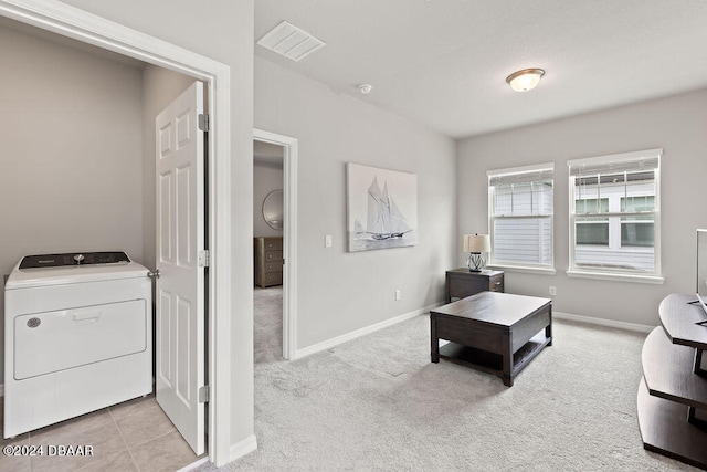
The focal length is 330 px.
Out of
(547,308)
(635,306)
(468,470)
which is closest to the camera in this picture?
(468,470)

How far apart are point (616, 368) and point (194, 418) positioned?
327 cm

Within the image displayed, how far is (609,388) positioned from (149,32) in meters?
3.63

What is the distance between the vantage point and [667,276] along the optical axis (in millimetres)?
3715

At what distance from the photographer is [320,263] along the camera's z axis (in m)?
3.33

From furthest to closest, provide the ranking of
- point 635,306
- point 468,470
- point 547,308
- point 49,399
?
1. point 635,306
2. point 547,308
3. point 49,399
4. point 468,470

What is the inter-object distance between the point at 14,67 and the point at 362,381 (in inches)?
137

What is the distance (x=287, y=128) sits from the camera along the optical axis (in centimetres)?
305

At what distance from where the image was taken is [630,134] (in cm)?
390

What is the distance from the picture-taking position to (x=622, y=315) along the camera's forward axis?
3.98 m

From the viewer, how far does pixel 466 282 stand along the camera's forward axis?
459cm

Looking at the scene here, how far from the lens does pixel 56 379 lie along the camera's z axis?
2.01 metres

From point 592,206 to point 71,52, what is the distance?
18.4 ft

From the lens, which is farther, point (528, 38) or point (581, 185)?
point (581, 185)

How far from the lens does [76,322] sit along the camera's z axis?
6.79 feet

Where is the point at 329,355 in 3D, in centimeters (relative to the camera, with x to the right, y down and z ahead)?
(-23, 114, 318)

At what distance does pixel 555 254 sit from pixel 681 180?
1481mm

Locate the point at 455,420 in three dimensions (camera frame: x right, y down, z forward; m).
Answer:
(0.65, 1.17, 2.11)

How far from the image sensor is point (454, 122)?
14.8ft

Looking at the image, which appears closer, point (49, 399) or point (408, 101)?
point (49, 399)

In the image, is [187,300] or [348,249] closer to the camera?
[187,300]

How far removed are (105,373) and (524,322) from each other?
3149 mm

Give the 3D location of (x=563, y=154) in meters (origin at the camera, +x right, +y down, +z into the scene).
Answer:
(2.76, -1.07, 4.36)
